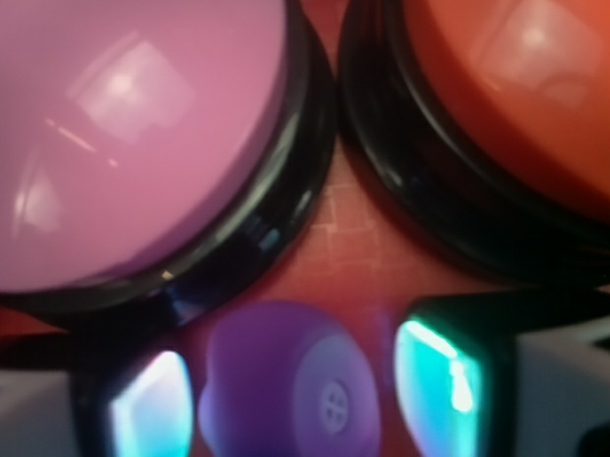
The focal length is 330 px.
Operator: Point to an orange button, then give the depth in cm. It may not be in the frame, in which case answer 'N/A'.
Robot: 522,81, 3.9 centimeters
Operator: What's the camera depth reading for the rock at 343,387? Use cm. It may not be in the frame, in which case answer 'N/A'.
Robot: N/A
